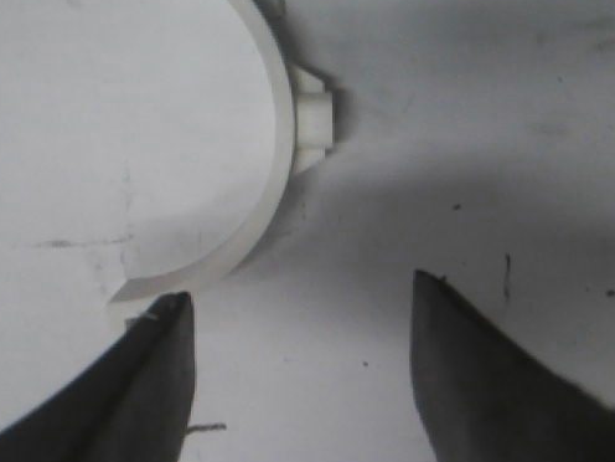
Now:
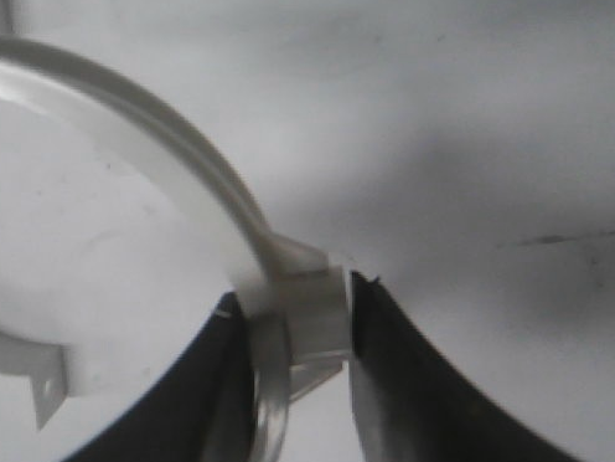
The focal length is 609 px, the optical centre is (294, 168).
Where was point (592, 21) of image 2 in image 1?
[88, 41]
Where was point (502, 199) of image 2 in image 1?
[14, 202]
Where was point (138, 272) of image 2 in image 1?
out of view
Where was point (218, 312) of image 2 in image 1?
on the gripper
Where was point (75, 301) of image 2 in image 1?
out of view
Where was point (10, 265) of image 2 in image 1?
out of view
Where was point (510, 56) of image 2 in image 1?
[16, 66]
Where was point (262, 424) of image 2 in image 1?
moved
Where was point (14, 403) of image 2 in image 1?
out of view
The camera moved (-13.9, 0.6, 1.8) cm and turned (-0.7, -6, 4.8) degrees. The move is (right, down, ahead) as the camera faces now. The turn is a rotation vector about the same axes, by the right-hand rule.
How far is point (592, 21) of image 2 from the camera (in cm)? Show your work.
Same point in image 1: (88, 41)
Lens distortion: small
Without the rotation = (88, 41) rotated by (0.7, 6, -4.8) degrees = (147, 52)
Disparity in x = 147 - 592 = -445 px
Pixels from centre = 147 - 294 = -147 px
Depth = (focal length · move right - pixels from centre · move ahead) / disparity = (609 · (-13.9) - (-147) · 1.8) / (-445) = (-8465.1 - (-264.6)) / (-445) = -8200.5 / (-445) = 18.4 cm
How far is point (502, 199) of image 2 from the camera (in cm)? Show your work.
Same point in image 1: (14, 202)
Lens distortion: small
Without the rotation = (14, 202) rotated by (0.7, 6, -4.8) degrees = (91, 213)
Disparity in x = 91 - 502 = -411 px
Pixels from centre = 91 - 294 = -203 px
Depth = (focal length · move right - pixels from centre · move ahead) / disparity = (609 · (-13.9) - (-203) · 1.8) / (-411) = (-8465.1 - (-365.4)) / (-411) = -8099.7 / (-411) = 19.7 cm
